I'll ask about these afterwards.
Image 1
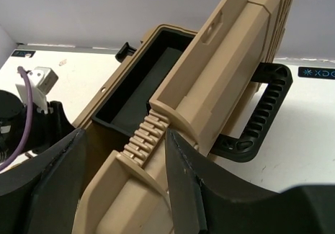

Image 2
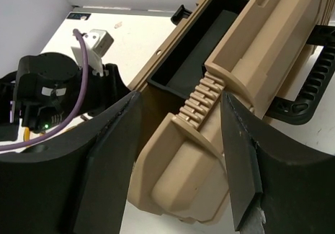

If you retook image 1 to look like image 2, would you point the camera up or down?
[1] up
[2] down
[2]
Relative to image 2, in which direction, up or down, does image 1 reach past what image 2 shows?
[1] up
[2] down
[1]
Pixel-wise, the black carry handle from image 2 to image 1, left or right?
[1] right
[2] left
[2]
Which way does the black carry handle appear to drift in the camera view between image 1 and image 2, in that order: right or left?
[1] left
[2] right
[2]
